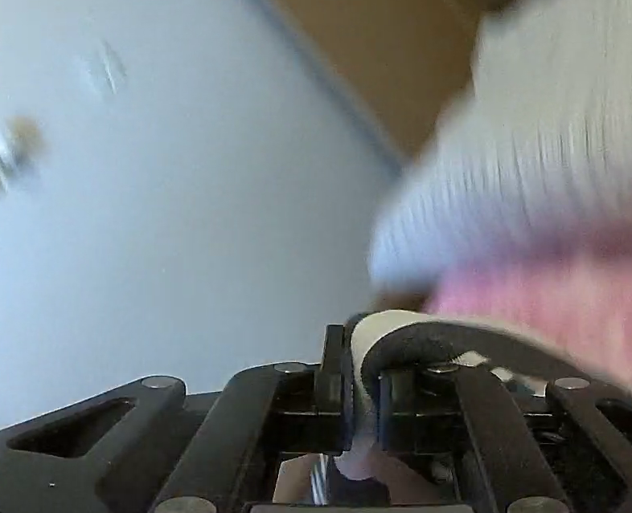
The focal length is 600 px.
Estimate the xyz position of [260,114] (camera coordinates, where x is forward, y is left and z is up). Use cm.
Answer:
(152.8, 14.6, 36.8)

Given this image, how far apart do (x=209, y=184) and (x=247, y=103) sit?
24.5 centimetres

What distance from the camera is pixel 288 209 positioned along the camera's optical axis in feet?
5.07

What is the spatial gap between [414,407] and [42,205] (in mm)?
1259

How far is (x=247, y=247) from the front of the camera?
1.47m

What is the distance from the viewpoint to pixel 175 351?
133.5cm

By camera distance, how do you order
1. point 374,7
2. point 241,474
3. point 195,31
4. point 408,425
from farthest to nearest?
point 374,7
point 195,31
point 408,425
point 241,474

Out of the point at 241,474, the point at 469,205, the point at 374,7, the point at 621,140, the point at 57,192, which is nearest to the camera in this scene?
the point at 241,474

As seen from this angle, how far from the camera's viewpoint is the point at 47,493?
0.06 m

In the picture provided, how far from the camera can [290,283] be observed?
1523mm

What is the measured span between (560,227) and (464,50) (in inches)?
60.29

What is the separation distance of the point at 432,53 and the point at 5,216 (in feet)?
4.45

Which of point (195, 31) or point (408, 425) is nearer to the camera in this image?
point (408, 425)

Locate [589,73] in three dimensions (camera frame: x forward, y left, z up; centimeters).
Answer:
(54.0, -27.6, 18.2)

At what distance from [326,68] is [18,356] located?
106.9cm

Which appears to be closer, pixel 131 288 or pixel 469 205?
pixel 469 205

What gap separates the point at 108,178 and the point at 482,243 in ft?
3.06

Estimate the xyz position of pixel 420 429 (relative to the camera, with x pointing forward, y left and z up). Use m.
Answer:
(0.096, -0.017, -0.029)

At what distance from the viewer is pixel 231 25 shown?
59.04 inches

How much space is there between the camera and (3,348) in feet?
3.67

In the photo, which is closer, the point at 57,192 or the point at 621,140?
the point at 621,140

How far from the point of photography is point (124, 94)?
4.325ft

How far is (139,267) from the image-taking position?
1309 millimetres
